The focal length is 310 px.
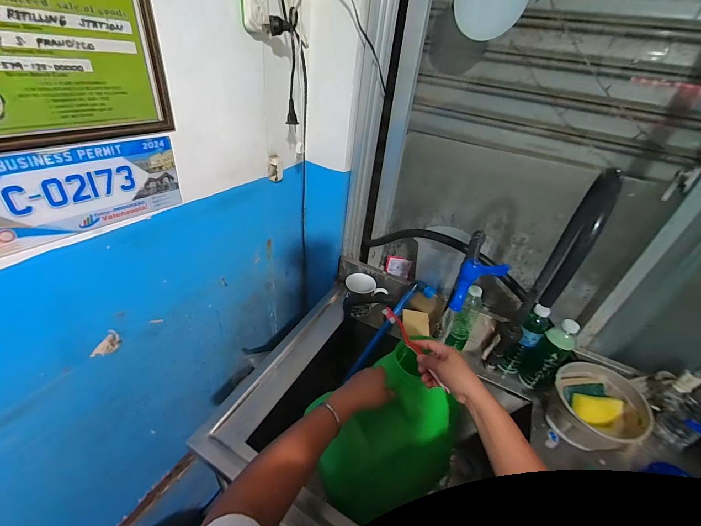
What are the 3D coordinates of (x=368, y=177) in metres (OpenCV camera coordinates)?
(0.054, -0.256, 0.924)

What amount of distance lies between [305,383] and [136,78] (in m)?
0.815

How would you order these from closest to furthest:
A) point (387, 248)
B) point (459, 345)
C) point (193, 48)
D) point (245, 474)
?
point (245, 474)
point (193, 48)
point (459, 345)
point (387, 248)

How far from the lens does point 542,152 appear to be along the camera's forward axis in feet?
2.814

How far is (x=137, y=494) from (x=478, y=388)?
98.0cm

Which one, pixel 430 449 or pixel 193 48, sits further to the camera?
pixel 430 449

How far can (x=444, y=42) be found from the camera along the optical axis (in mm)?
926

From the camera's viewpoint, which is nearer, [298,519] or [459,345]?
[298,519]

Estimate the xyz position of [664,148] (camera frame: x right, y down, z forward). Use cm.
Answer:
(72.5, -26.3, 71.0)

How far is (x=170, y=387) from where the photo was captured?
0.786m

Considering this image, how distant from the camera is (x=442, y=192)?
34.20 inches

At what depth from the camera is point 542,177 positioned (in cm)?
74.6

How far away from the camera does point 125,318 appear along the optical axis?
2.007ft

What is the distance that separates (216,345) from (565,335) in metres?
0.888

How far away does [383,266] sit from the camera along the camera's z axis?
1.092 meters

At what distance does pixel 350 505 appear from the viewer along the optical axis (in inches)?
21.41

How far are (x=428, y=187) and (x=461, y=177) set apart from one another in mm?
97

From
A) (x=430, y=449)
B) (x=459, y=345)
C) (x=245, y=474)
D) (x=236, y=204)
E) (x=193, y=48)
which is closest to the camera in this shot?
(x=245, y=474)

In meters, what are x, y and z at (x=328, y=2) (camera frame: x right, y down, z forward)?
(-0.048, -0.568, 0.672)

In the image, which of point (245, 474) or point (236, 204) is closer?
point (245, 474)

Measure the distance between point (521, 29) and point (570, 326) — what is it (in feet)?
2.391

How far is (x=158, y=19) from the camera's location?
1.528ft

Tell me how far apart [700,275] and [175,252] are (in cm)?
116.9
